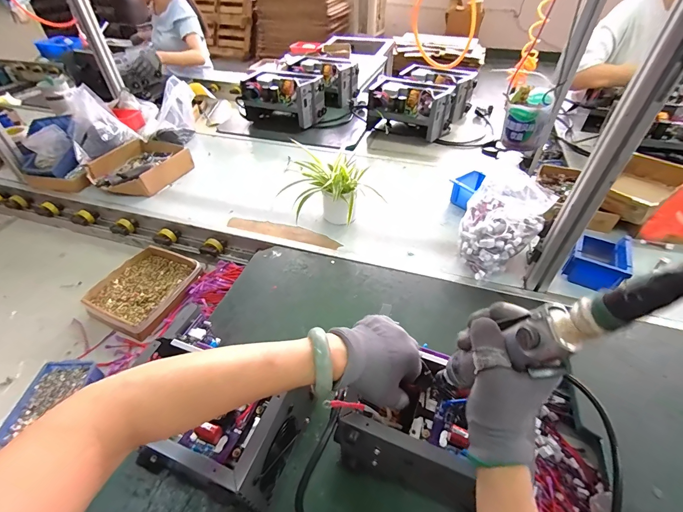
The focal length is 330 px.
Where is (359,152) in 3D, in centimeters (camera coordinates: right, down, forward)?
(6.8, -38.7, 123.4)

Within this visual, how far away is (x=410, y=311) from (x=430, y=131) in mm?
776

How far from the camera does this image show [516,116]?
471mm

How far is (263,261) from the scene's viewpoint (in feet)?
2.57

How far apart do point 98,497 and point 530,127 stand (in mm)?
784

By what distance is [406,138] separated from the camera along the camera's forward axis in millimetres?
1277

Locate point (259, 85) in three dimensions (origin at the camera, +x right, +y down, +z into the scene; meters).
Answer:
(-0.321, -0.669, 1.305)

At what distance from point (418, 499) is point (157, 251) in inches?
32.32

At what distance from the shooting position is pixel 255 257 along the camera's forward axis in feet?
2.61

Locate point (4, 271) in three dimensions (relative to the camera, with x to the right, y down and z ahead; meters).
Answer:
(-0.923, 0.042, 0.908)

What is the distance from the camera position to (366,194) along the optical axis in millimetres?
851

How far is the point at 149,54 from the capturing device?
1.72 m

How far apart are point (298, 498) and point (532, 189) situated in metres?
0.67

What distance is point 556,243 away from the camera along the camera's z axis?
0.62 meters

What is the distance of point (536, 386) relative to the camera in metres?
0.28

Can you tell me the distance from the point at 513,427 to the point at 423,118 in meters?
1.16

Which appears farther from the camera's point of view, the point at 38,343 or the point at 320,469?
the point at 38,343

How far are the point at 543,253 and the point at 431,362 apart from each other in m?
0.39

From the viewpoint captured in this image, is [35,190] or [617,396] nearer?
[617,396]

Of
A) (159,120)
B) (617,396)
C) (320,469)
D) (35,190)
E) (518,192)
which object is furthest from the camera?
(159,120)

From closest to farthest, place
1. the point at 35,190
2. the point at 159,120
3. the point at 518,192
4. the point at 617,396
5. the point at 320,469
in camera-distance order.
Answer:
the point at 320,469, the point at 617,396, the point at 518,192, the point at 35,190, the point at 159,120

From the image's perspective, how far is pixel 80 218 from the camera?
1.00 meters

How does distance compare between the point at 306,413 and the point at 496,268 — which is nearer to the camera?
the point at 306,413
